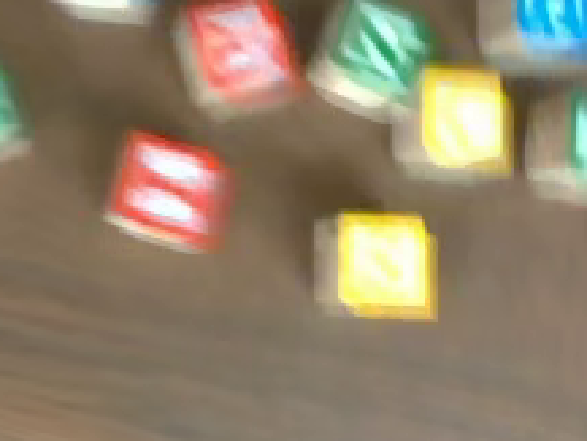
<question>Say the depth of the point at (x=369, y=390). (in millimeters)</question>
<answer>Approximately 340 millimeters.</answer>
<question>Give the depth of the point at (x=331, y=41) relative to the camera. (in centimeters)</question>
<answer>Approximately 32.2 centimeters.</answer>
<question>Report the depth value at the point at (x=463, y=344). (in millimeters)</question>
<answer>Approximately 351 millimeters.</answer>
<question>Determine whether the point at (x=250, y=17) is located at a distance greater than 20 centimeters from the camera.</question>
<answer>Yes.</answer>
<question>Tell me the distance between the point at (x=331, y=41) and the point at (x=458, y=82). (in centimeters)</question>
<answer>Approximately 4.8 centimeters.</answer>
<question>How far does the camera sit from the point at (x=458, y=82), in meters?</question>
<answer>Approximately 0.328 meters.</answer>
